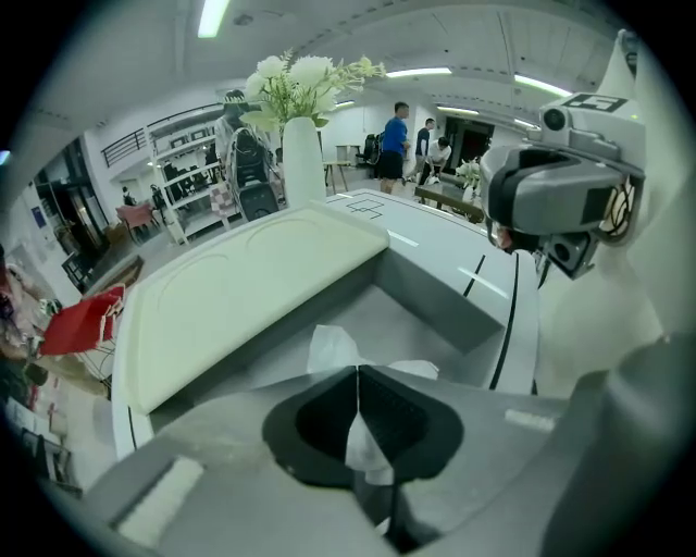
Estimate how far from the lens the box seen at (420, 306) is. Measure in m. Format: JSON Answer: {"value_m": 0.155}
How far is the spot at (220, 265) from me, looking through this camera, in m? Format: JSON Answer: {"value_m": 0.126}
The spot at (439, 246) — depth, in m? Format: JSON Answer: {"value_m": 0.281}
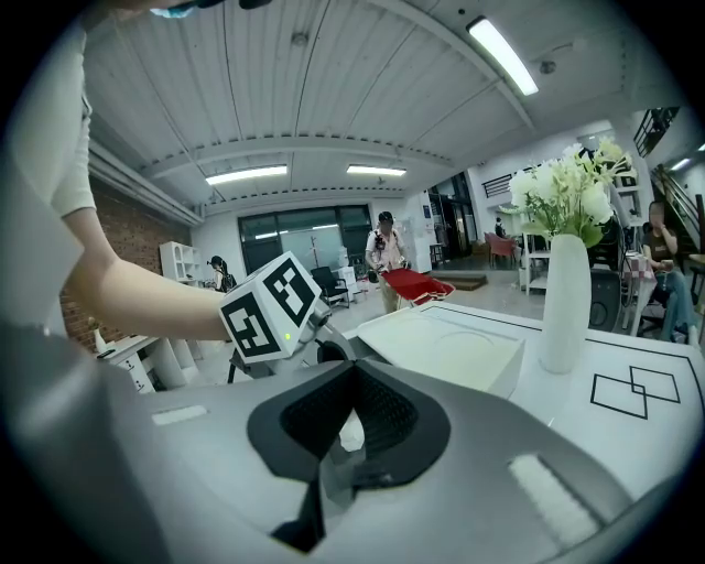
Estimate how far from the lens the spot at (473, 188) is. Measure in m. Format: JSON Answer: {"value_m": 3.735}
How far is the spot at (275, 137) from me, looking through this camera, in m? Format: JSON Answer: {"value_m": 1.701}
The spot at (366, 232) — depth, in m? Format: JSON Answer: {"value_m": 4.360}
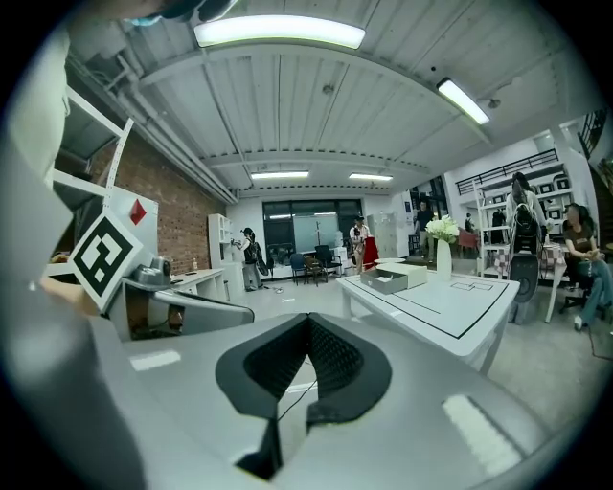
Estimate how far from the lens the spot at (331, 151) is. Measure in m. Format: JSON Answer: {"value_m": 2.623}
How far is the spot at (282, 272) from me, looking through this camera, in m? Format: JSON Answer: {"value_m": 4.260}
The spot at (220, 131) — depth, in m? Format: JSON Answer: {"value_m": 1.709}
